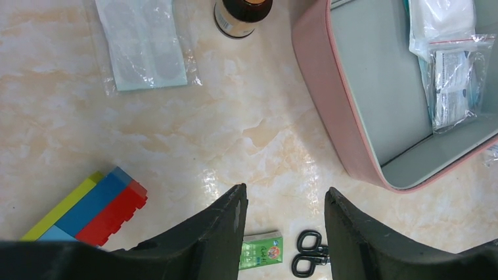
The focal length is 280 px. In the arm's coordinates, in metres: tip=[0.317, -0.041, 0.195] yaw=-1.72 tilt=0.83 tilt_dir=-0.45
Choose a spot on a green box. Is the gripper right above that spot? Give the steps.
Green box: at (261, 246)
Going straight down, the gripper lands at: (233, 161)
Gap right in the picture: about 0.029 m
Gap up in the picture: about -0.098 m
Picture right, in the arm's axes = (cos(yaw), sin(yaw)) = (cos(-1.72), sin(-1.72)) = (-0.149, -0.989)
Picture up, in the arm's axes = (-sin(yaw), cos(yaw)) = (0.989, -0.149)
Move = gap right * picture right + gap up * picture up = 0.029 * (-0.149, -0.989) + (-0.098) * (0.989, -0.149) = (-0.101, -0.014) m
New position = tip + move = (0.317, -0.041) + (-0.101, -0.014) = (0.216, -0.055) m
Distance to move = sqrt((-0.101)^2 + (-0.014)^2) = 0.102 m
Lined up (within 0.02 m)? 0.102 >= 0.02, so no
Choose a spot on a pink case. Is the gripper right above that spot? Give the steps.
Pink case: at (314, 44)
Going straight down, the gripper lands at: (233, 161)
Gap right in the picture: about 0.070 m
Gap up in the picture: about 0.117 m
Picture right, in the arm's axes = (cos(yaw), sin(yaw)) = (cos(-1.72), sin(-1.72)) = (-0.149, -0.989)
Picture up, in the arm's axes = (-sin(yaw), cos(yaw)) = (0.989, -0.149)
Move = gap right * picture right + gap up * picture up = 0.070 * (-0.149, -0.989) + 0.117 * (0.989, -0.149) = (0.105, -0.087) m
New position = tip + move = (0.317, -0.041) + (0.105, -0.087) = (0.422, -0.128) m
Distance to move = sqrt(0.105^2 + (-0.087)^2) = 0.136 m
Lined up (within 0.02 m)? 0.136 >= 0.02, so no
